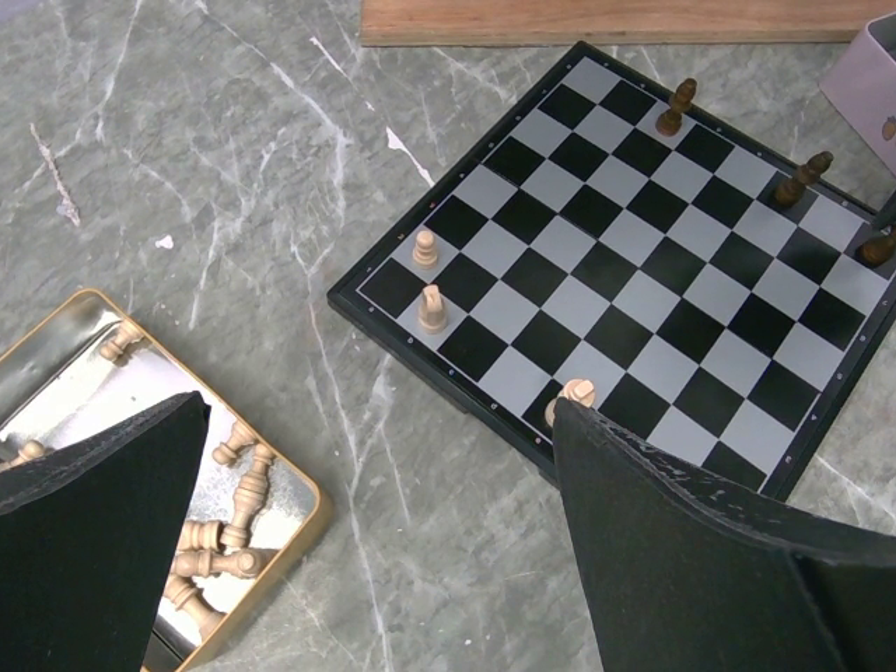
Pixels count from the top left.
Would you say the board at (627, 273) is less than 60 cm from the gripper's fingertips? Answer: yes
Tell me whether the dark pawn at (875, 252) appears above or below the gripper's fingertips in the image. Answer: above
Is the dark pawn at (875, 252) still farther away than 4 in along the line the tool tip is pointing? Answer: yes
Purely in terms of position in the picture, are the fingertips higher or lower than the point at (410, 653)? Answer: higher
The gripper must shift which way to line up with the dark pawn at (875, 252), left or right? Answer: right
